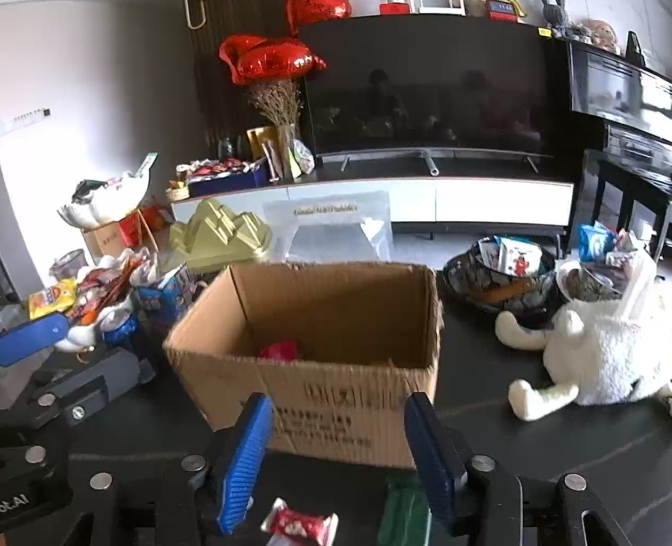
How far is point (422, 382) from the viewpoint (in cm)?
21.0

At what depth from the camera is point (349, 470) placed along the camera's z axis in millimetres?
290

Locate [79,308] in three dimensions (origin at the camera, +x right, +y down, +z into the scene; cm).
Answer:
(-45.1, 4.8, 44.8)

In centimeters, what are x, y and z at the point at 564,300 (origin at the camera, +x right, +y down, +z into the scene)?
(38.6, 3.6, 46.0)

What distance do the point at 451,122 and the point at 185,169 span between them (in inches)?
53.36

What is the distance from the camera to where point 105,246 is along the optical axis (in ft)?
6.416

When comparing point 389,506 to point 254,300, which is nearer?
point 389,506

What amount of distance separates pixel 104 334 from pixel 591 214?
7.504 ft

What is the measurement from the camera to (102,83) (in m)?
1.884

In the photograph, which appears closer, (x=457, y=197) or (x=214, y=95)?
(x=457, y=197)

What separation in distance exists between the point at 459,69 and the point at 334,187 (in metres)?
0.859

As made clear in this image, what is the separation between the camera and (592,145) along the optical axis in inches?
40.02

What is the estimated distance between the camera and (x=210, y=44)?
1.395 metres

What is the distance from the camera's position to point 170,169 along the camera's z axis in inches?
116.11

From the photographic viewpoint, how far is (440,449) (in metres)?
0.075

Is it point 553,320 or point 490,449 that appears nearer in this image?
point 490,449

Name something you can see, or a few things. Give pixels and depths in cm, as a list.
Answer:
- green packet (402,528): 22.0 cm

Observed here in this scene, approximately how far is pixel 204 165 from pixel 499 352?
5.395ft
